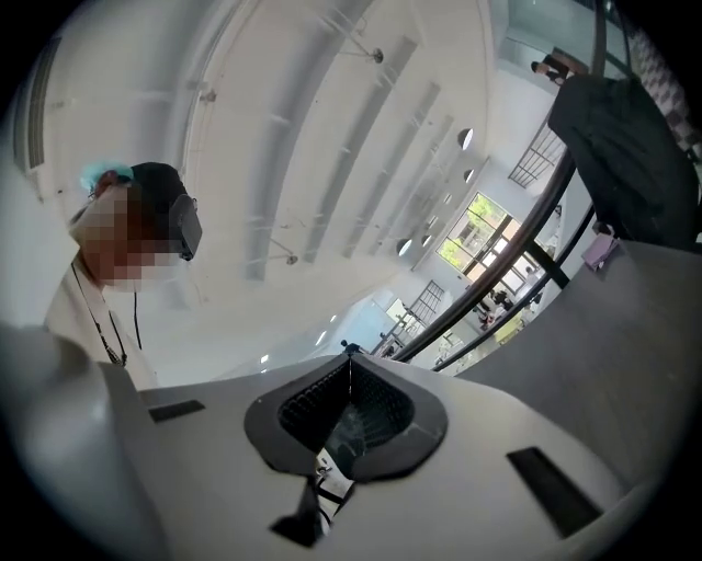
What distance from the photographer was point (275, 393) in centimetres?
6.3

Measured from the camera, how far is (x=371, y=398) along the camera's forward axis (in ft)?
0.27

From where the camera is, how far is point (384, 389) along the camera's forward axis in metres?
0.07

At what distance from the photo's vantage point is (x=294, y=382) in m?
0.07

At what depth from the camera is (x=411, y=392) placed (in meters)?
0.06

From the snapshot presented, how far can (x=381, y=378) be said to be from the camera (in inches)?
3.10
